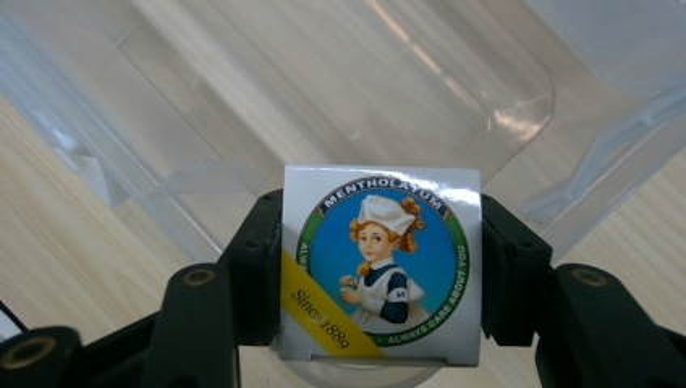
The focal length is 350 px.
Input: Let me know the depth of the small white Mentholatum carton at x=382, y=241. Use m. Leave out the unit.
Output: 0.075
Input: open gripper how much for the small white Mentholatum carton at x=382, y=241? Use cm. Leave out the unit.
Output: 4.3
